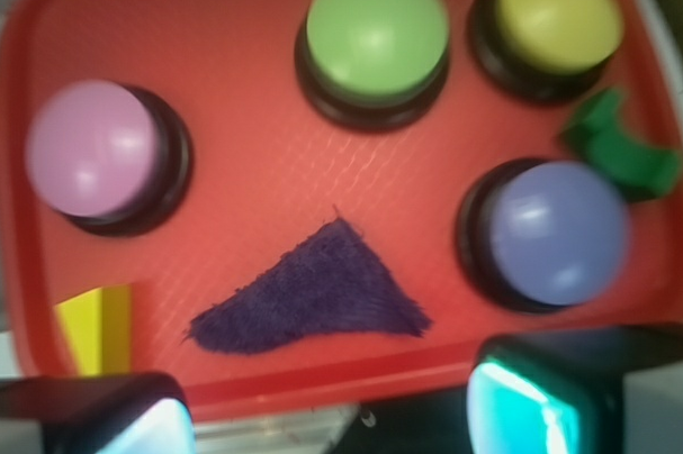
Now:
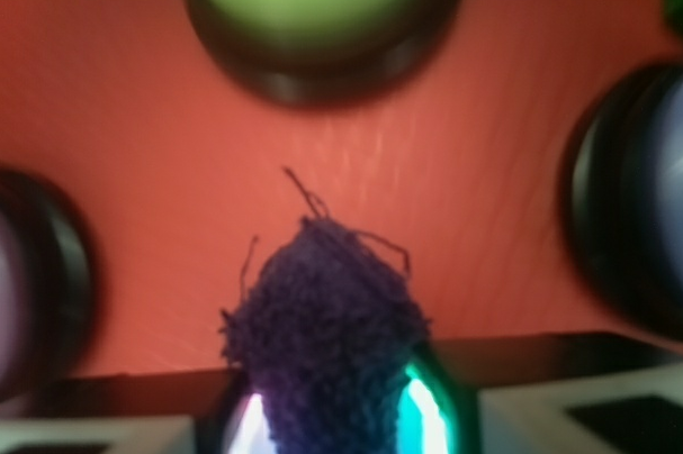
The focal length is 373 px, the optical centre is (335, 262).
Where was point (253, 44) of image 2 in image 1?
[325, 86]
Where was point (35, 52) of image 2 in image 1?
[184, 29]
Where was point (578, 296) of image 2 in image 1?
[452, 269]
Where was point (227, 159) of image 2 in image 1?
[288, 138]
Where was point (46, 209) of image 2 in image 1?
[177, 132]
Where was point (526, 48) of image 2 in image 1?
[466, 131]
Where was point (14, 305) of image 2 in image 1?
[152, 178]
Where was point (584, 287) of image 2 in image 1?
[456, 265]
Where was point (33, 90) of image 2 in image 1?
[177, 53]
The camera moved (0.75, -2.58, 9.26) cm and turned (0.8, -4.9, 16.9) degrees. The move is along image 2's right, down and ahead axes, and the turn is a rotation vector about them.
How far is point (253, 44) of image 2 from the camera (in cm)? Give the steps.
In image 1: (325, 86)
Lens distortion: too large to triangulate
Estimated depth ~ 9.9 cm
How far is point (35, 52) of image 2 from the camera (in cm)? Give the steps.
In image 1: (184, 29)
Lens distortion: too large to triangulate
Estimated depth ~ 12.8 cm
